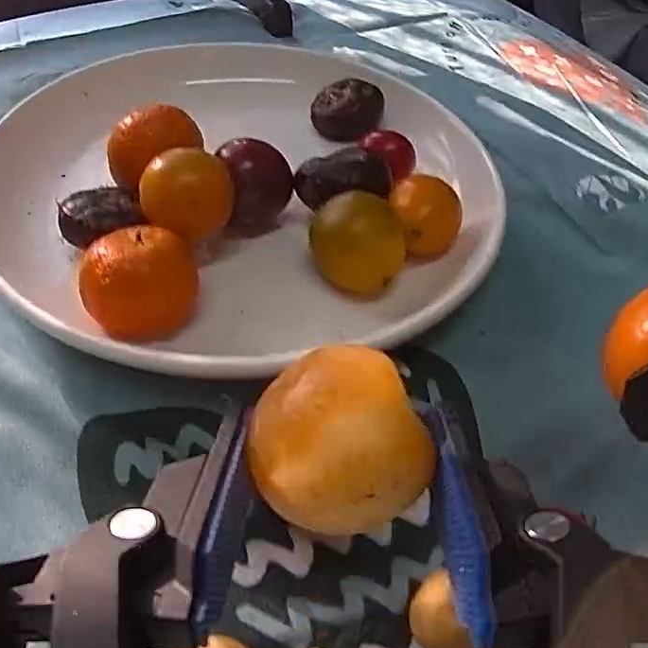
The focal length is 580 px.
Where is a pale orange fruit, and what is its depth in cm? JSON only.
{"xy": [339, 439], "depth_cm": 10.0}
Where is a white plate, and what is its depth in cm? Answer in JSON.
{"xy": [26, 273], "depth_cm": 21.2}
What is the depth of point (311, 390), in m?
0.107
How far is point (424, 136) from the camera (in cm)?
32.5
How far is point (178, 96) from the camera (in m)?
0.338
